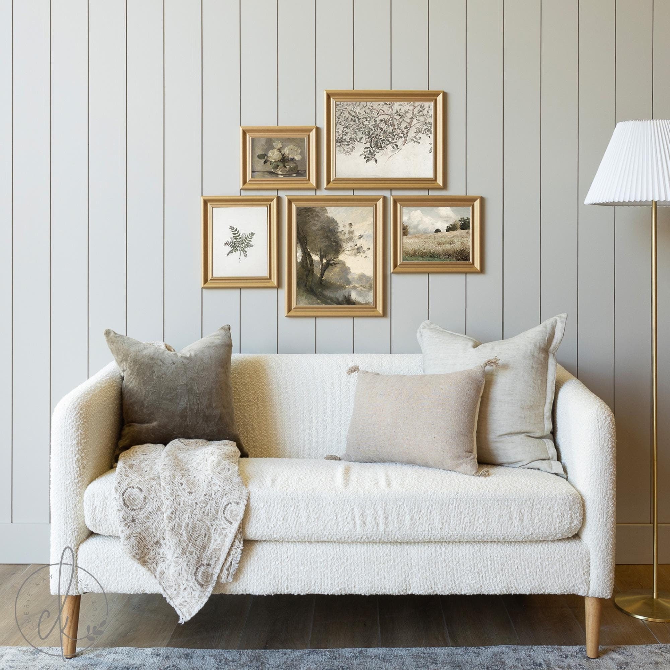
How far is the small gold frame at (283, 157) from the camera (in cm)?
250.8
